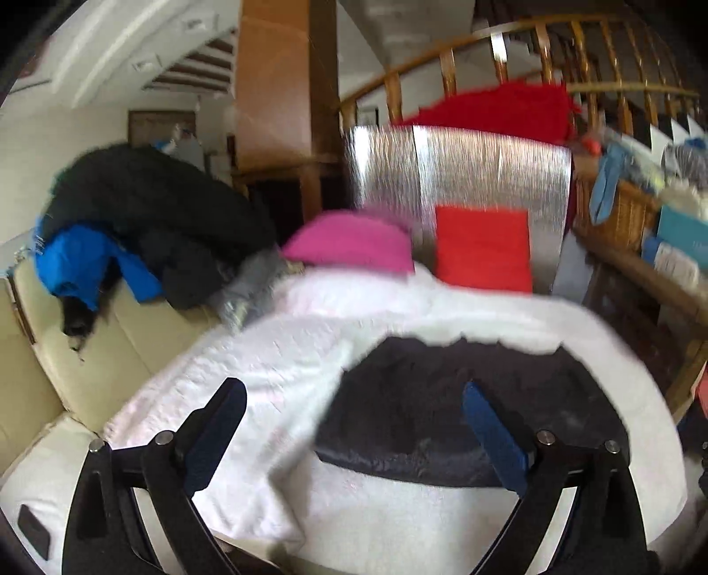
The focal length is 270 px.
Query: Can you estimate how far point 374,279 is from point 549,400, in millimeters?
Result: 549mm
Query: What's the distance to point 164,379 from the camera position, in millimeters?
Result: It's about 478mm away.
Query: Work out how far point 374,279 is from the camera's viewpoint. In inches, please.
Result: Close to 29.9in.
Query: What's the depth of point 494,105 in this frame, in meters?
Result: Point 494,105 sits about 0.751m away.
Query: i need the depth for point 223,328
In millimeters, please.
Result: 680mm.
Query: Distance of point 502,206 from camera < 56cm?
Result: no
